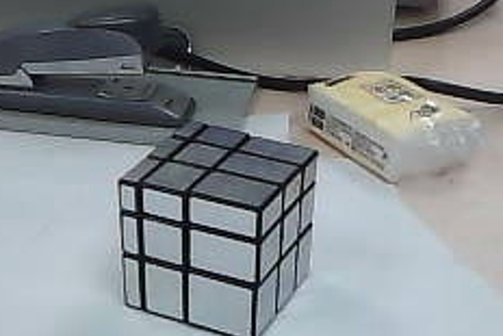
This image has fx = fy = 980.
Prompt: Which way would a fan aimed from the grey stapler seen at (76, 68) at the coloured puzzle cube seen at (215, 202) push the air, right or left as seen by the camera?
Response: right

Prompt: If an editor dragged the two together until they overlapped, respecting occlusion by depth, which of the coloured puzzle cube seen at (215, 202) or the grey stapler seen at (76, 68) would get covered?
Response: the grey stapler

Prompt: If I poke the left side of the coloured puzzle cube seen at (215, 202), as seen in the image, does it move closer to the grey stapler seen at (76, 68)?
Response: no

Prompt: If this photo were converted to a disparity image with closer points shown lighter, which would be darker, the coloured puzzle cube seen at (215, 202) or the grey stapler seen at (76, 68)?
Response: the grey stapler

